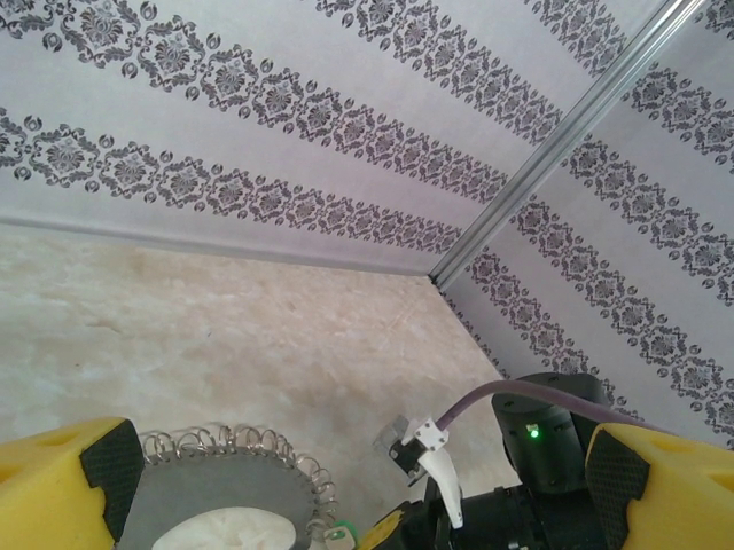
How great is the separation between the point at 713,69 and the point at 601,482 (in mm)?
816

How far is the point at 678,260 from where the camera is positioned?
673 mm

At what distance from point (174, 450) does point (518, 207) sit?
2.377ft

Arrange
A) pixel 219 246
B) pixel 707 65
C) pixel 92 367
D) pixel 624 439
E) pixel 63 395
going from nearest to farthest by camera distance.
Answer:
pixel 624 439 < pixel 63 395 < pixel 92 367 < pixel 219 246 < pixel 707 65

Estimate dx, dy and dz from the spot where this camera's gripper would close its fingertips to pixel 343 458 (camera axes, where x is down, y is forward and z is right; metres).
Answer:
(0.147, 0.360, -0.017)

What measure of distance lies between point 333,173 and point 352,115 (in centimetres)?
8.7

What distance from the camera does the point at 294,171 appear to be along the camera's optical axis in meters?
0.59

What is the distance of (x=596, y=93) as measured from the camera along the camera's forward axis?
0.76 metres

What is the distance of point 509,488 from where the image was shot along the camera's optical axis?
1.071 feet

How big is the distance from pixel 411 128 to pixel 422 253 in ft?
1.00

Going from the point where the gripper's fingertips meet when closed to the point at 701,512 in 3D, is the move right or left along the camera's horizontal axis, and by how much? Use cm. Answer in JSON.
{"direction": "right", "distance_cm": 4.9}

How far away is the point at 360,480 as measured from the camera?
445 mm

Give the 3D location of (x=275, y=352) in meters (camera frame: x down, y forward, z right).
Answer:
(0.083, 0.509, -0.094)

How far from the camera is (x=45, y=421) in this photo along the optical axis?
0.33 meters

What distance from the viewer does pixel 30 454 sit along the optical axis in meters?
0.07

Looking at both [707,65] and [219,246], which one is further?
[707,65]

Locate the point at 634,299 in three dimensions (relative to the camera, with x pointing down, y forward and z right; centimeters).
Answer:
(3.3, 71.1, 43.8)

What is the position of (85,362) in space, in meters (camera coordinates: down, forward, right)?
(0.070, 0.375, -0.229)

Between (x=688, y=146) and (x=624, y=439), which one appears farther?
(x=688, y=146)

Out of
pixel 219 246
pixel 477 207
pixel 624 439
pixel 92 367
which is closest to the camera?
pixel 624 439

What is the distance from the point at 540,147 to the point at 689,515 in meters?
0.84

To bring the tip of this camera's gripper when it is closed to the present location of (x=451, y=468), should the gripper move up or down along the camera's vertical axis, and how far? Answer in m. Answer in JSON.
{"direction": "down", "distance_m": 0.105}

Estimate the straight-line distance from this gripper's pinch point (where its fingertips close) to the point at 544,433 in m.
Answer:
0.23

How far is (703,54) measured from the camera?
66.7cm

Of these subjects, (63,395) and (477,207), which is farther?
(477,207)

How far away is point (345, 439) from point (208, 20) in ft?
1.41

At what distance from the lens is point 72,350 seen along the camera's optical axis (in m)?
0.38
